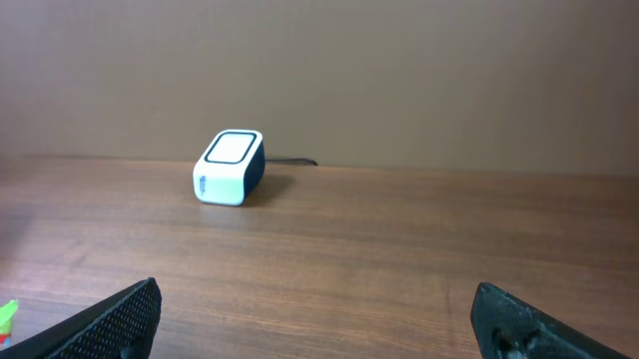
L/R offset to the white barcode scanner @ [230, 166] from the tips, in cm? Leave out the unit. Positive means right.
-13.7
What is the depth gap between the gripper fingertips and the white barcode scanner @ [230, 166], along the approach direction only, in cm? Leave out the unit.
39.1
